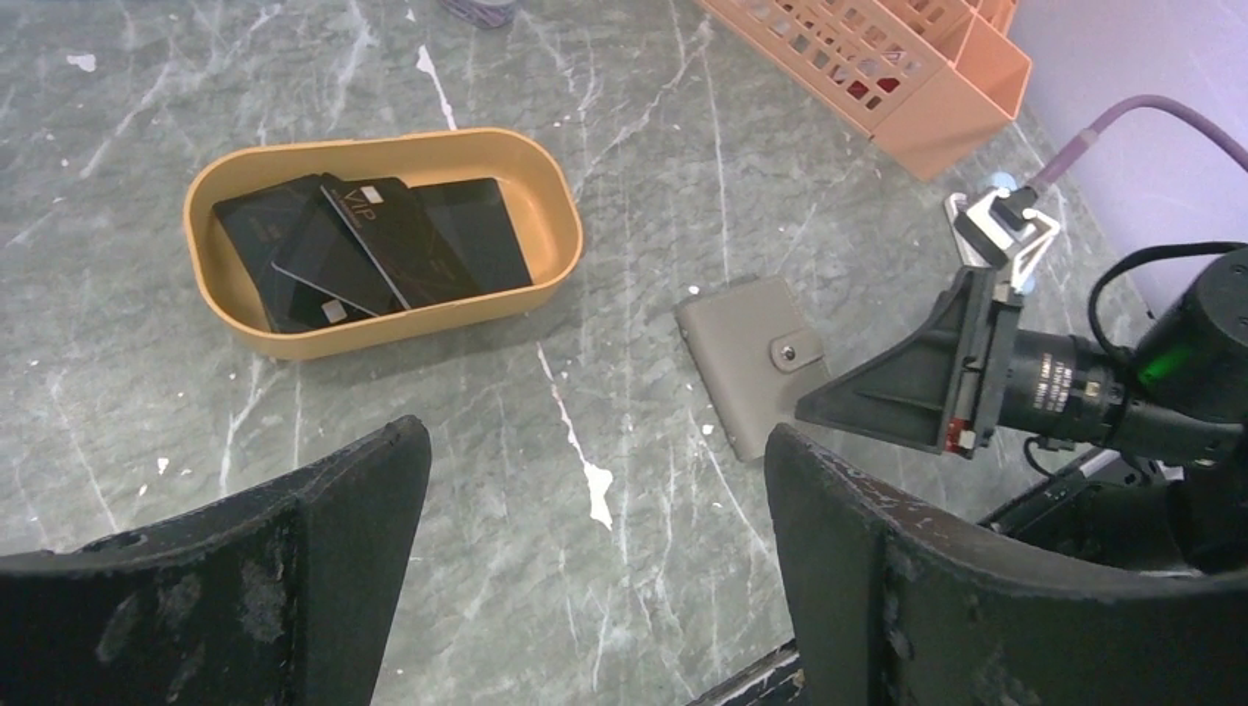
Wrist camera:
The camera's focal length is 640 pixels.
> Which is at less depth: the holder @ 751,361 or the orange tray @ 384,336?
The orange tray is nearer the lens.
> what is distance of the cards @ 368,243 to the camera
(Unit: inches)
Close to 12.8 inches.
